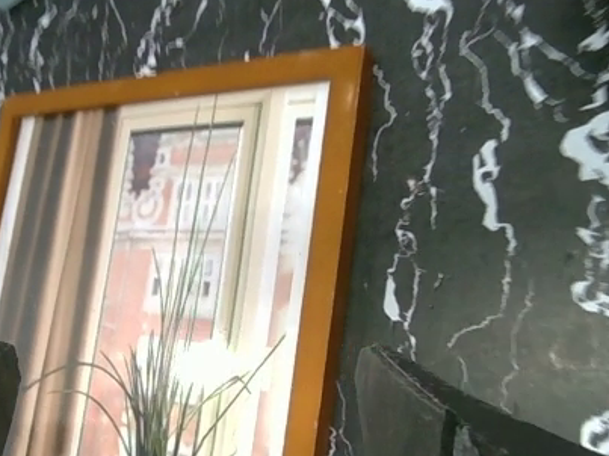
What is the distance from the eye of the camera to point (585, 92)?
377 millimetres

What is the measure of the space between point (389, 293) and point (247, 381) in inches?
4.03

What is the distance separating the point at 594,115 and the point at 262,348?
22.4 centimetres

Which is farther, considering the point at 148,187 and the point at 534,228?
the point at 148,187

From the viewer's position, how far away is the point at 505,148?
0.387m

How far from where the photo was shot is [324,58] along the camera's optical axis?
43.0 centimetres

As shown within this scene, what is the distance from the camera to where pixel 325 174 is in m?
0.411

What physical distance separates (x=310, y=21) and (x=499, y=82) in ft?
0.457

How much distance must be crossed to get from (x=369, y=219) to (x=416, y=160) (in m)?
0.044

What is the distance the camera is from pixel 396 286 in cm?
39.1

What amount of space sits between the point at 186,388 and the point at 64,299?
0.447 feet

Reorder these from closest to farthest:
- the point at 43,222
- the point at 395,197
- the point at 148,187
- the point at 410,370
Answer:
the point at 410,370
the point at 395,197
the point at 148,187
the point at 43,222

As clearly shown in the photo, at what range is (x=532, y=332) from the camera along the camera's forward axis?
0.355 m

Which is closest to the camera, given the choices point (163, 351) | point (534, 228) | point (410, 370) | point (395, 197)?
point (410, 370)

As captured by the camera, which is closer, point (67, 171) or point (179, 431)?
point (179, 431)

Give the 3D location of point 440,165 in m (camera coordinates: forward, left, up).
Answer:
(0.400, -0.077, 0.036)

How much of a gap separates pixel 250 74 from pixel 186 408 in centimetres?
22.8

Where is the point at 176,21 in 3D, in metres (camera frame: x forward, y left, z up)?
(0.521, 0.103, 0.162)

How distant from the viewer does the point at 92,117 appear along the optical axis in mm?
520

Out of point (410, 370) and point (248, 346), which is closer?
point (410, 370)

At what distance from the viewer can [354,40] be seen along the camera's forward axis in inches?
17.63

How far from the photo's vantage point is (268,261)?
16.46 inches

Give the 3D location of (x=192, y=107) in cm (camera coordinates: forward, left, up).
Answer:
(47.7, 8.2, 8.7)
